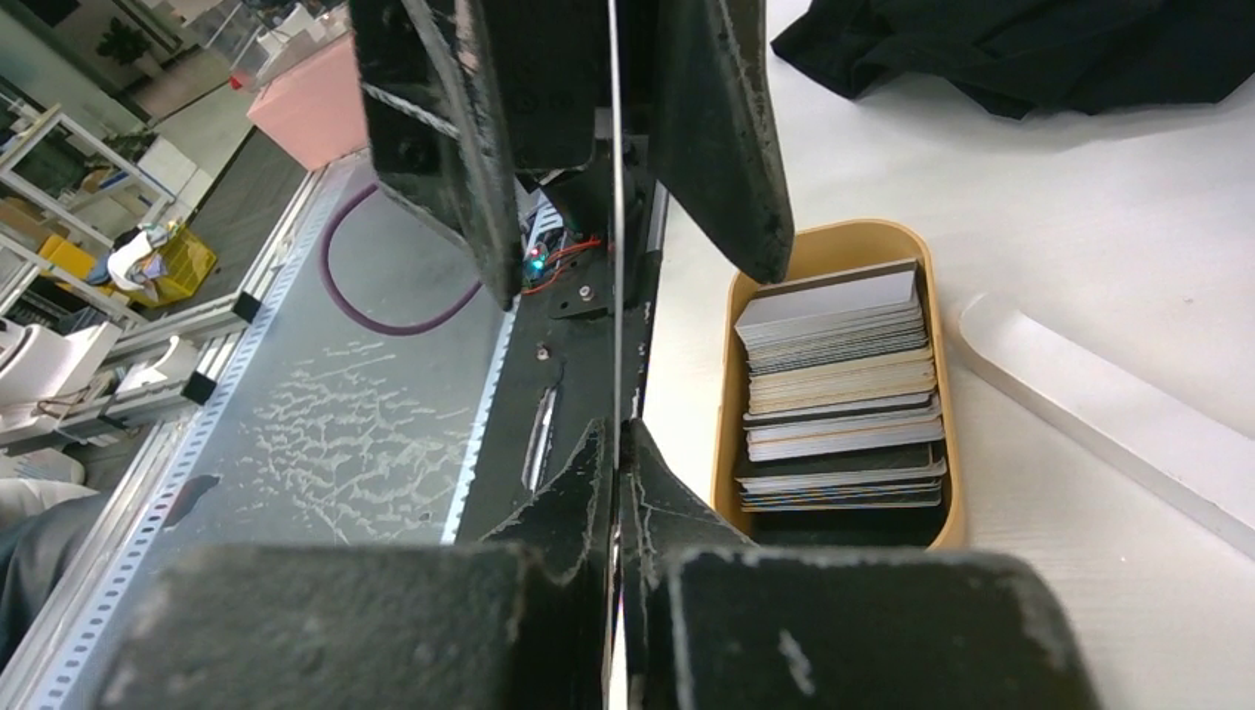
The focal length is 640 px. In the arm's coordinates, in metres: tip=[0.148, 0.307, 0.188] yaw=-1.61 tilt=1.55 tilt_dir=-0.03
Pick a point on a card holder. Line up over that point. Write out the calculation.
Card holder: pixel (865, 243)
Spot straight below the gripper: (617, 429)
Error right in the image: about 0.072 m
Error up in the image: about 0.176 m
Image right, in the arm's axes = (cos(yaw), sin(yaw)) = (cos(-1.61), sin(-1.61)) = (-0.039, -0.999)
Image up, in the arm's axes = (-sin(yaw), cos(yaw)) = (0.999, -0.039)
Move = error right * image right + error up * image up = 0.072 * (-0.039, -0.999) + 0.176 * (0.999, -0.039) = (0.173, -0.079) m
Goal = tip + move = (0.148, 0.307) + (0.173, -0.079) = (0.321, 0.228) m
Length of the move = sqrt(0.173^2 + (-0.079)^2) = 0.190 m
Already lined up (within 0.02 m)? 0.190 >= 0.02, so no
